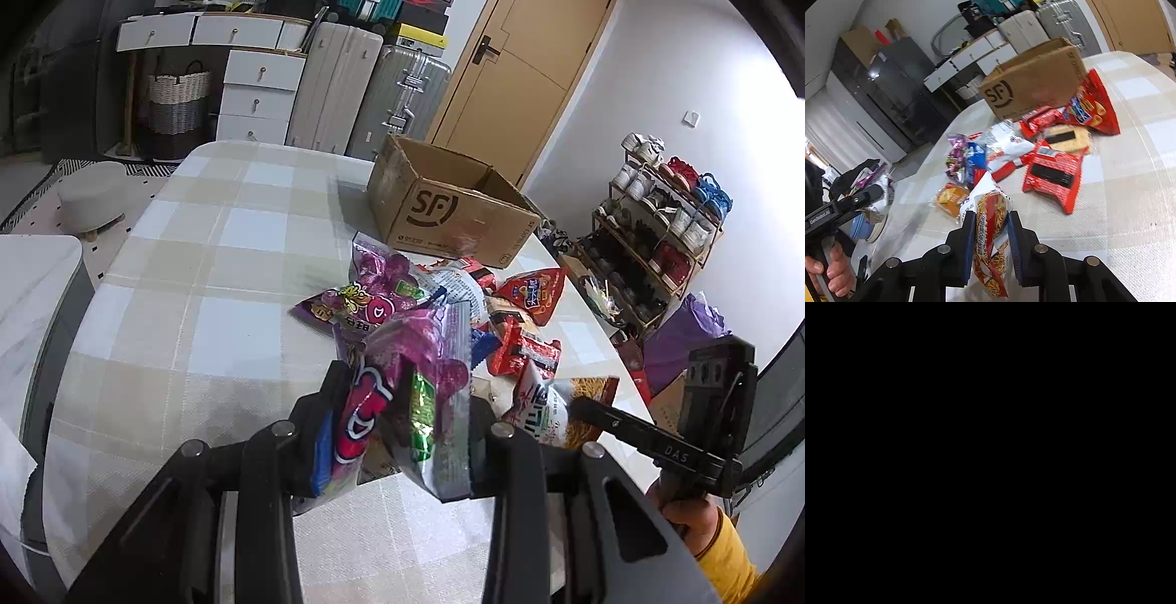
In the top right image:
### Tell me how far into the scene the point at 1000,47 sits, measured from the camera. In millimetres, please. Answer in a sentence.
Relative to the camera, the point at 1000,47 sits at a depth of 1396 mm.

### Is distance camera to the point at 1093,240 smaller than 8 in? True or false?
True

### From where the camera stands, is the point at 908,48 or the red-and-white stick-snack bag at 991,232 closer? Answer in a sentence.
Between the point at 908,48 and the red-and-white stick-snack bag at 991,232, the one closer to the camera is the red-and-white stick-snack bag at 991,232.

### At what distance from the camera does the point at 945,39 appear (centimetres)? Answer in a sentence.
The camera is separated from the point at 945,39 by 186 cm.

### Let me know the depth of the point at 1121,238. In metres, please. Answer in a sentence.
The point at 1121,238 has a depth from the camera of 0.11 m.

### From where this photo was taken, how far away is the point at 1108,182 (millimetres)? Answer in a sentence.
Measured from the camera, the point at 1108,182 is 163 mm away.

